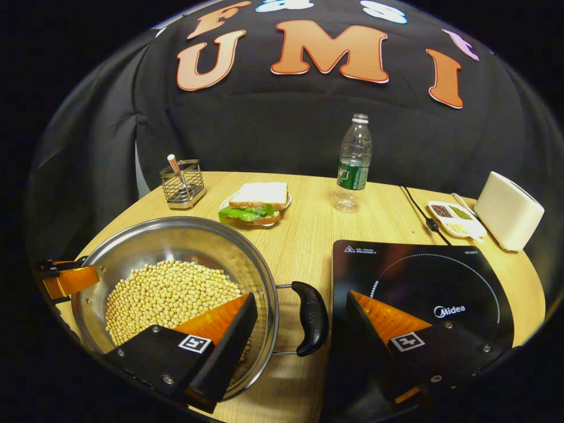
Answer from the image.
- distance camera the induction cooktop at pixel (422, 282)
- 161 mm
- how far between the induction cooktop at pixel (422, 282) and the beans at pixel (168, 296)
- 316 mm
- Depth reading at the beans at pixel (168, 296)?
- 186 mm
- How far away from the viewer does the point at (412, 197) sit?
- 447 mm
